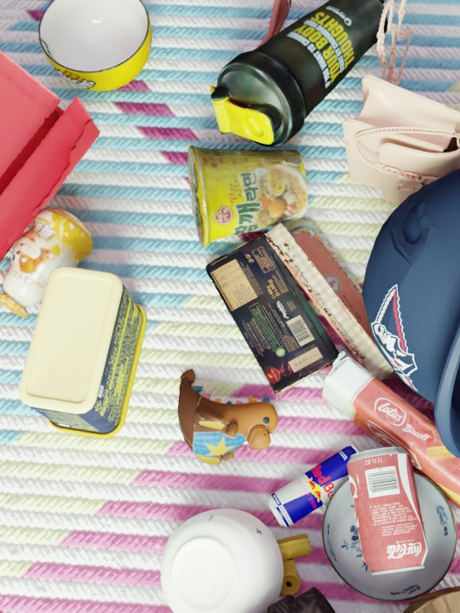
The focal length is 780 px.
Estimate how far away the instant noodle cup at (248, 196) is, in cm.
77.8
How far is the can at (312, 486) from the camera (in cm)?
70.8
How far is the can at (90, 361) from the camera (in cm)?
71.6
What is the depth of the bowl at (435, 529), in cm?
68.7
